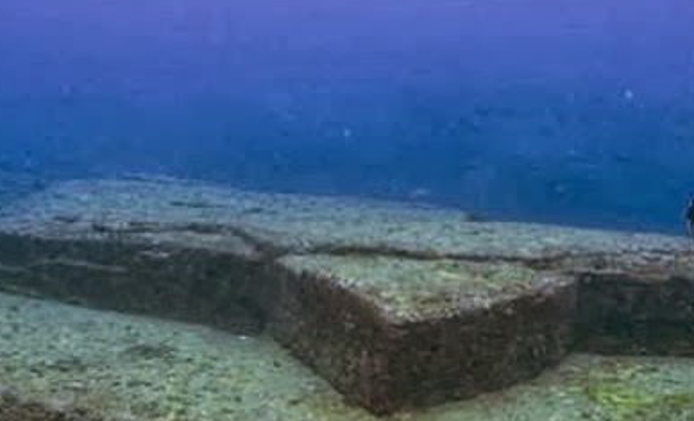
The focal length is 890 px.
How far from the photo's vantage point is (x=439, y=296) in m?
5.18

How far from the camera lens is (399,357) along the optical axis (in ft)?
16.1

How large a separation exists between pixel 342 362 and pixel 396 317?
54cm

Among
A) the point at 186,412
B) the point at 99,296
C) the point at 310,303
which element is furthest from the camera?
the point at 99,296

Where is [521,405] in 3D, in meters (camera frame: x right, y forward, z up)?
(0.98, 5.08, -1.10)

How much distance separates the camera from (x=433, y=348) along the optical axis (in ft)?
16.4

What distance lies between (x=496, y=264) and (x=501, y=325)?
85 centimetres

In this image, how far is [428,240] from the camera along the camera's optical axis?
6.54 meters

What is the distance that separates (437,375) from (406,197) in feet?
59.5

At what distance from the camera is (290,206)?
891 cm

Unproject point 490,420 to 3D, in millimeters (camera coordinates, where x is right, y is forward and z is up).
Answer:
(776, 4849, -1128)

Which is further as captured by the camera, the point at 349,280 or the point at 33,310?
the point at 33,310

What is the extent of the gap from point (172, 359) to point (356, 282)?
4.26 feet

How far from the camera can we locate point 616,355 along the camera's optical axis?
6.27 m

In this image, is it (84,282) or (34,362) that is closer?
(34,362)

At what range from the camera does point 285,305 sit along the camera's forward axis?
20.0 feet

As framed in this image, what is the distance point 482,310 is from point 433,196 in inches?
762

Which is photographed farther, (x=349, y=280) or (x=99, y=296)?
(x=99, y=296)

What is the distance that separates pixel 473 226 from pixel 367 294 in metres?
2.45

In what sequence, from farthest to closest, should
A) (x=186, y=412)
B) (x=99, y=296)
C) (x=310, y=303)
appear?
(x=99, y=296) > (x=310, y=303) > (x=186, y=412)

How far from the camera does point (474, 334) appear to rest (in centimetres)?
514

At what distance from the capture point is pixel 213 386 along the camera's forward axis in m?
5.17

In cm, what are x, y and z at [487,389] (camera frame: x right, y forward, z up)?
(82, 526, -105)
